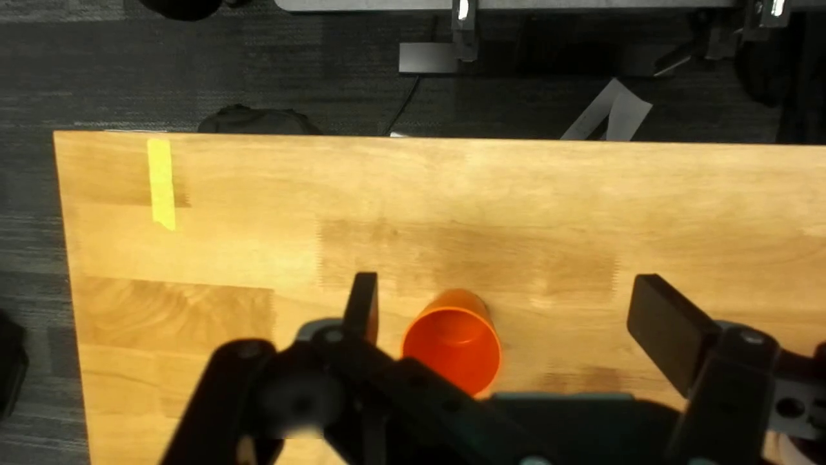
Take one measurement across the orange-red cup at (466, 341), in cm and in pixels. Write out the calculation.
Real span ≈ 8.2 cm
Endpoints: (418, 314), (500, 360)
Span in pixels = √((500 - 418)² + (360 - 314)²) = 94 px
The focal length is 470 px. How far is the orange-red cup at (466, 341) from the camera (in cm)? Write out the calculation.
Distance = focal length · real span / span in pixels = 470 · 8.2 / 94 = 41.0 cm
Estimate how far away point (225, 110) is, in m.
1.039
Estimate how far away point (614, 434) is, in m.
0.086
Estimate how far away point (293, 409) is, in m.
0.113
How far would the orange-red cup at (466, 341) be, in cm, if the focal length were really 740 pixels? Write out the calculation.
Distance = focal length · real span / span in pixels = 740 · 8.2 / 94 = 64.6 cm
